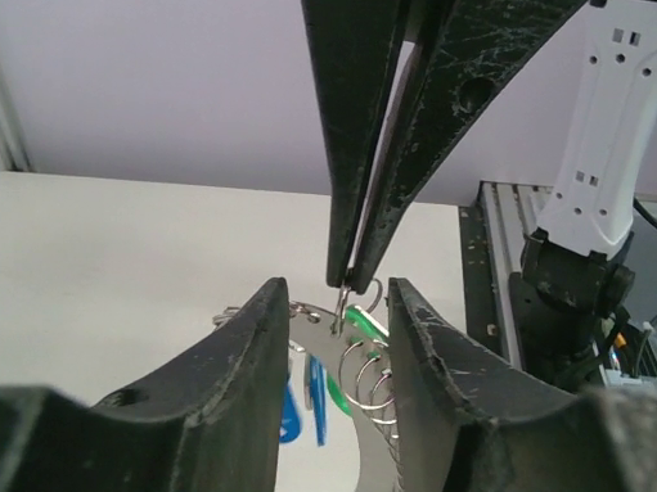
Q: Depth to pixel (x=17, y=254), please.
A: 67.8 centimetres
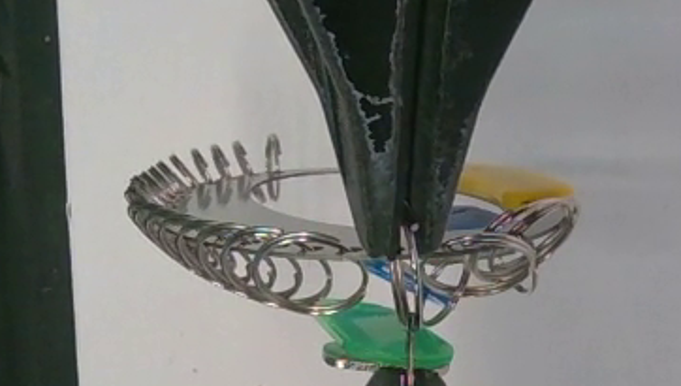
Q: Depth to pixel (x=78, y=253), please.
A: 31.2 centimetres
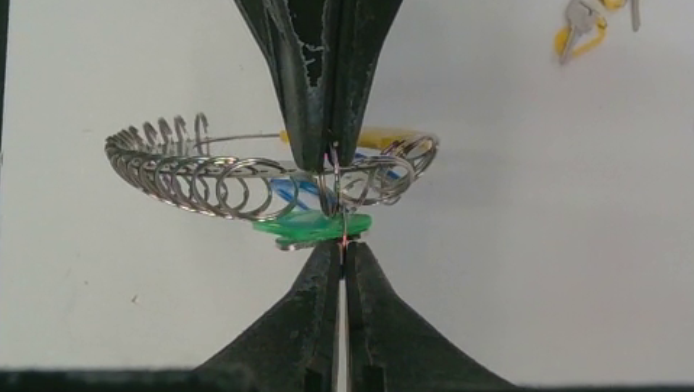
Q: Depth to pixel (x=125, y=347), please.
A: 34.6 centimetres
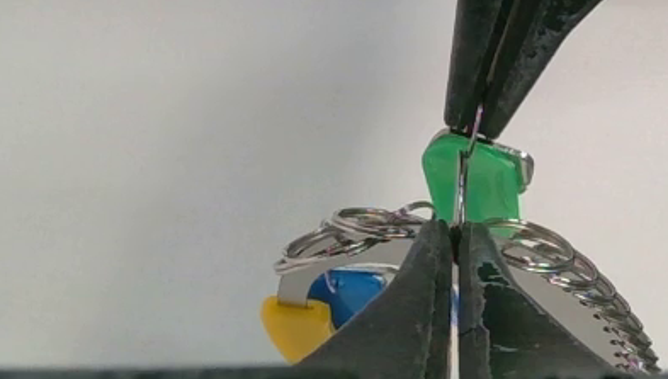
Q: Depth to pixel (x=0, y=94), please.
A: 51.1 centimetres
